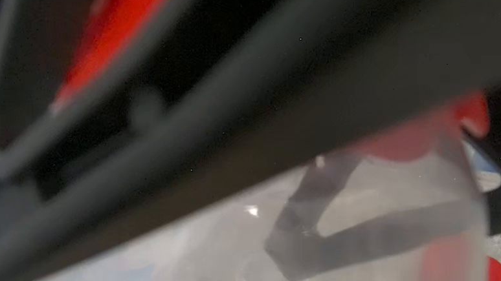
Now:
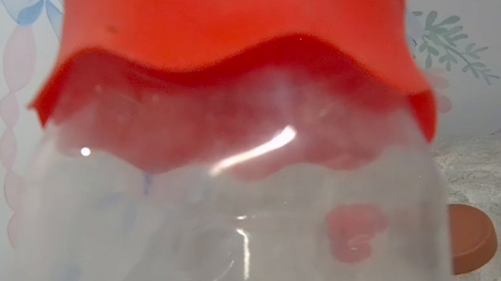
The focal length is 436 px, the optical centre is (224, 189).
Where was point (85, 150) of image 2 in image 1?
moved
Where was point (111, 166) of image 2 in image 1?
moved
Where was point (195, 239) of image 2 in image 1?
moved
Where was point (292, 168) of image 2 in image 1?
moved
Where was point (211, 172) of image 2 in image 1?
moved
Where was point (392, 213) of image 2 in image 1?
moved
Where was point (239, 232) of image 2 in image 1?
moved
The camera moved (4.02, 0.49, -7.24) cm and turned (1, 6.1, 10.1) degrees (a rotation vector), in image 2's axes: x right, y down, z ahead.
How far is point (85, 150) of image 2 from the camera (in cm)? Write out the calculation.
Match in image 1: it moved, so can't triangulate
Depth by eye ~ 6.8 cm
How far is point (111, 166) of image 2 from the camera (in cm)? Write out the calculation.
Match in image 1: it moved, so can't triangulate
Depth by eye ~ 6.7 cm
